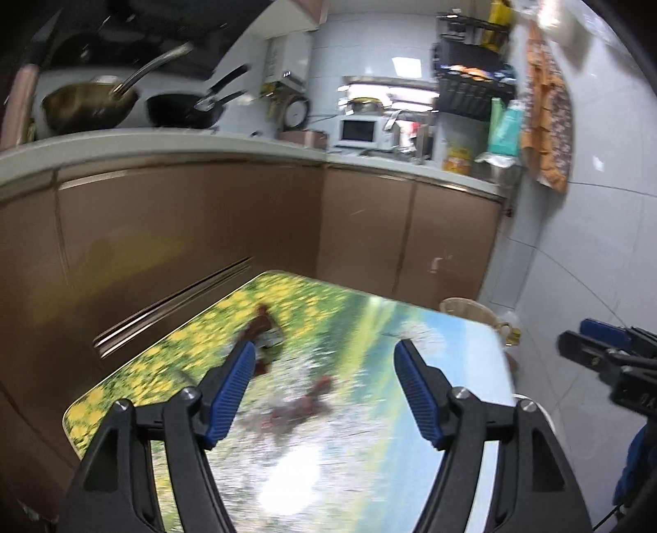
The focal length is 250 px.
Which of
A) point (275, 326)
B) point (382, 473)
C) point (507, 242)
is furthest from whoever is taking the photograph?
point (507, 242)

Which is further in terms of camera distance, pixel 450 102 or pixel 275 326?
pixel 450 102

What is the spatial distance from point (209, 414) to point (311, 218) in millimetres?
1172

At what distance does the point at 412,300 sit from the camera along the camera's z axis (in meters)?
1.275

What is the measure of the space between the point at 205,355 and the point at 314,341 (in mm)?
179

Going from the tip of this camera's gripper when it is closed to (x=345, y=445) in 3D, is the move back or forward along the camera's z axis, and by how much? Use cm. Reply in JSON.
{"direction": "forward", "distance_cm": 10.7}

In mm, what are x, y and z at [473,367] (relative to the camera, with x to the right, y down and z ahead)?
(258, 159, 362)

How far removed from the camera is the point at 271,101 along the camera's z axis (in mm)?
1373

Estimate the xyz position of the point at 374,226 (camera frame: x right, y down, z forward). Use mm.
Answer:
(243, -244, 1216)

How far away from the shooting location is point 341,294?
1.856ft

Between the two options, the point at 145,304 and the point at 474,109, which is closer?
the point at 145,304

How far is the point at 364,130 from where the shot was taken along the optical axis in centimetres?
151.3

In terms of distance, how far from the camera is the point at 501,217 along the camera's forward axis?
94.8cm

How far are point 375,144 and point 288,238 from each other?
1.002m

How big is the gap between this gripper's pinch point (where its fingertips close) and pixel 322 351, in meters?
0.273

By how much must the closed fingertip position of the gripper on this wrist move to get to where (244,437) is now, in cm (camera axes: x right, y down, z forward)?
(-9.1, 14.8, 10.1)

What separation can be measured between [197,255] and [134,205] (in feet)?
0.750

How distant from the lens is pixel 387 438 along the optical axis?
24.8 centimetres

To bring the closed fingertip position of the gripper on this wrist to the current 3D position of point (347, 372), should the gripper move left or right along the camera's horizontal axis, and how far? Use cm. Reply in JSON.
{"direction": "right", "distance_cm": 3.3}

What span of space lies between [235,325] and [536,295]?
3.369ft

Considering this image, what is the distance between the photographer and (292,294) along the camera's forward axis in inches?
21.38

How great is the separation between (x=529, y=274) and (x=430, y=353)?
816 millimetres

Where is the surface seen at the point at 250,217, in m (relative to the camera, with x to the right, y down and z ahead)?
(-0.233, -0.182, 0.748)

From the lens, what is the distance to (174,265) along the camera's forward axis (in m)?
0.513

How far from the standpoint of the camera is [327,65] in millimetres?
1415

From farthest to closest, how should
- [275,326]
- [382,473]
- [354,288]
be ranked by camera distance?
[354,288]
[275,326]
[382,473]

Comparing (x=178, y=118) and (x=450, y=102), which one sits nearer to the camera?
(x=178, y=118)
